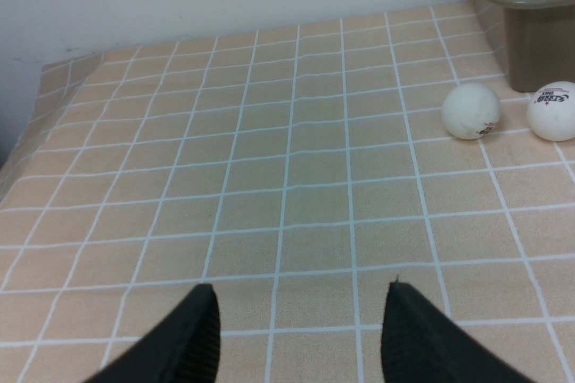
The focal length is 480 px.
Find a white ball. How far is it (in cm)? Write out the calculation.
Position in the image: (559, 107)
Edge pixels: (550, 83), (569, 139)
Apparent span = sqrt((569 - 550)^2 + (139 - 83)^2) = 59 px
True span ≈ 4.0 cm
Depth = focal length * true span / apparent span = 480 * 4.0 / 59 = 32.5 cm
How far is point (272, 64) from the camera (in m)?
0.493
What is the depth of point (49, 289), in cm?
31.8
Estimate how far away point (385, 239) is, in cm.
30.2
